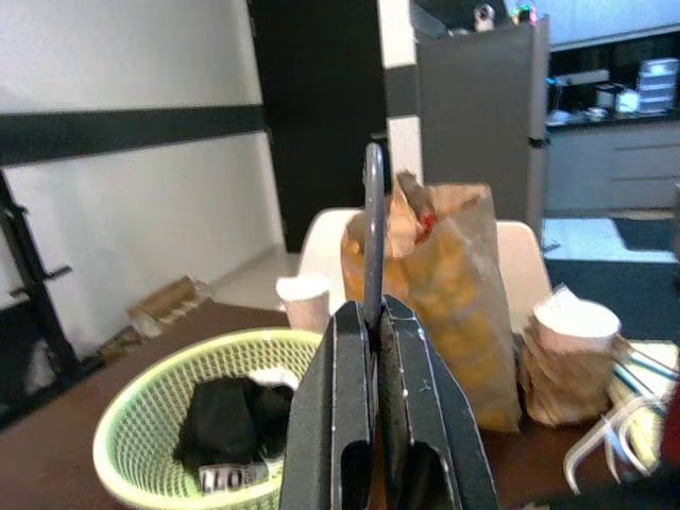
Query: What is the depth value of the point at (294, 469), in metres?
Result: Approximately 0.065 metres.
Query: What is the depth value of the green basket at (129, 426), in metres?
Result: Approximately 0.505 metres.
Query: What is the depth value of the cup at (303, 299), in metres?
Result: Approximately 0.724 metres.
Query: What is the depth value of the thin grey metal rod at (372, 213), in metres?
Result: Approximately 0.104 metres.
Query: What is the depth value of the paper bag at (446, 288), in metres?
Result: Approximately 0.454 metres.
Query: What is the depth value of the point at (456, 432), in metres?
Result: Approximately 0.068 metres.
